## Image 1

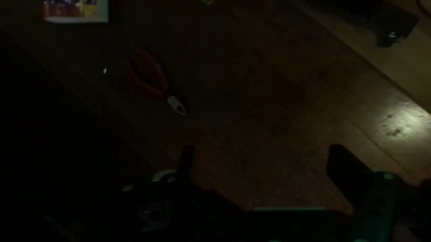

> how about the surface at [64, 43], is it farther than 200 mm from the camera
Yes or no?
yes
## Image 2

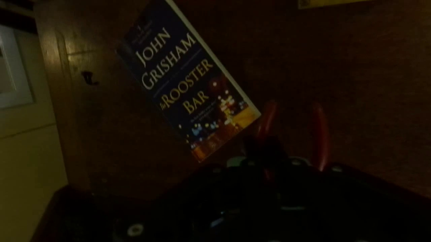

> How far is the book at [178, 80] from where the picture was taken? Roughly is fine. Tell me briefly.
The camera is 312 mm from the book at [178, 80].
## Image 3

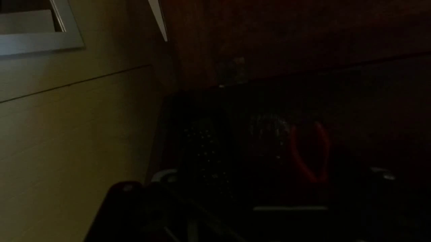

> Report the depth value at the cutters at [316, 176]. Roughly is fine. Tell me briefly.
It's roughly 330 mm from the lens.
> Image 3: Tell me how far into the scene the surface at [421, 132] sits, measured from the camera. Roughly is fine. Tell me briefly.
The camera is 268 mm from the surface at [421, 132].
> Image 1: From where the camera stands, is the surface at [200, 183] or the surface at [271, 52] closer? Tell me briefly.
Going with the surface at [271, 52].
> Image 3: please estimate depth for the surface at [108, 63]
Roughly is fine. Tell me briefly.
756 mm from the camera.
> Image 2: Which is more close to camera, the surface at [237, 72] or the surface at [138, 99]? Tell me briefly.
The closer one is the surface at [237, 72].
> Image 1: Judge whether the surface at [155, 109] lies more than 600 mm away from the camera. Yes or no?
no
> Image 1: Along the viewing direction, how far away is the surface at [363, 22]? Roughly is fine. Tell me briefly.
I'd estimate 312 mm.
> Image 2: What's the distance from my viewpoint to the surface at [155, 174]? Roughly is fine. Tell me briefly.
The depth is 396 mm.
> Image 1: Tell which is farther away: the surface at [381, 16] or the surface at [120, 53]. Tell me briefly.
Looks like the surface at [120, 53].
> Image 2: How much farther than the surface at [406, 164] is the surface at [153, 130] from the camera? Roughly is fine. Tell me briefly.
The surface at [153, 130] is 112 mm farther back.
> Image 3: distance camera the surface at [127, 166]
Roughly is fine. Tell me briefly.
Looks like 758 mm.
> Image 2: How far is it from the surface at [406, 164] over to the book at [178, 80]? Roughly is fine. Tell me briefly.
Just about 275 mm.
